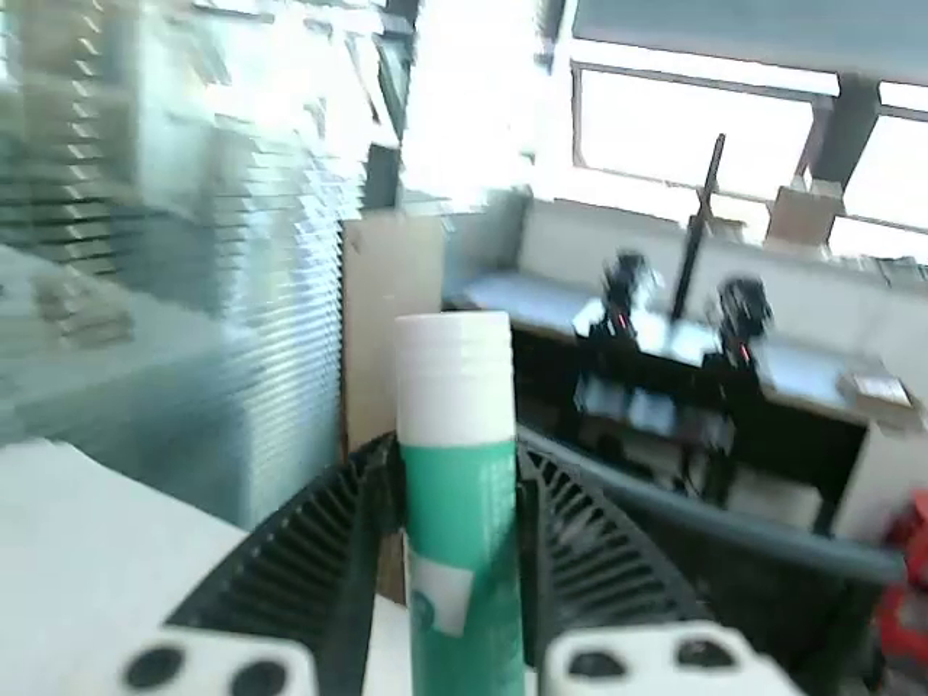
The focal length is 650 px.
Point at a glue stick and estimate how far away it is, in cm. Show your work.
Position in the image: (461, 492)
Endpoints: (404, 506), (515, 503)
Size in the image = √((515 - 404)² + (506 - 503)²) = 111 px
Physical size ≈ 2.1 cm
Distance from the camera = focal length · physical size / size in the image = 650 · 2.1 / 111 = 12.3 cm
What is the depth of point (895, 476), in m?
1.514
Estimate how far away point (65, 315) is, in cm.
78.2
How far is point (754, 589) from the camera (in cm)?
57.4
